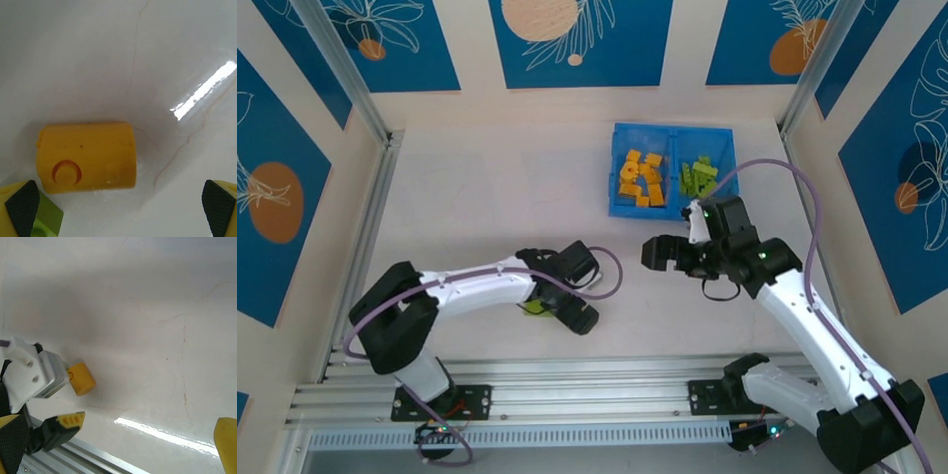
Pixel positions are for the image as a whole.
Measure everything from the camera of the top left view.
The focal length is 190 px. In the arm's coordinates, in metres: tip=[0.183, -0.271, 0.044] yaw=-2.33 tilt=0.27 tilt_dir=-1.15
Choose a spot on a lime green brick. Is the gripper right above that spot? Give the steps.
Lime green brick: at (46, 219)
Spot straight below the gripper: (120, 190)
Offset right in the picture ≈ -0.041 m
Offset up in the picture ≈ -0.024 m
Picture right, in the arm's axes = (cos(yaw), sin(yaw)) = (cos(-2.33), sin(-2.33)) = (-0.688, -0.725)
Picture up, in the arm's axes = (-sin(yaw), cos(yaw)) = (0.725, -0.688)
Move = offset right × picture right + offset up × picture up = -0.041 × (-0.688, -0.725) + (-0.024) × (0.725, -0.688) = (0.011, 0.046) m
New position = tip + move = (0.183, -0.271) + (0.011, 0.046) = (0.194, -0.225) m
Length of the move = √(0.011² + 0.046²) = 0.047 m
Lined up (within 0.02 m)? 0.047 ≥ 0.02, so no
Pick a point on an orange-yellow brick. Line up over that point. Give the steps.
Orange-yellow brick: at (86, 157)
Spot straight below the gripper: (120, 190)
Offset right in the picture ≈ -0.015 m
Offset up in the picture ≈ 0.019 m
Picture right, in the arm's axes = (cos(yaw), sin(yaw)) = (cos(-2.33), sin(-2.33)) = (-0.688, -0.725)
Picture up, in the arm's axes = (-sin(yaw), cos(yaw)) = (0.725, -0.688)
Move = offset right × picture right + offset up × picture up = -0.015 × (-0.688, -0.725) + 0.019 × (0.725, -0.688) = (0.024, -0.002) m
New position = tip + move = (0.183, -0.271) + (0.024, -0.002) = (0.207, -0.273) m
Length of the move = √(0.024² + (-0.002)²) = 0.024 m
Already lined up (within 0.02 m)? 0.024 ≥ 0.02, so no
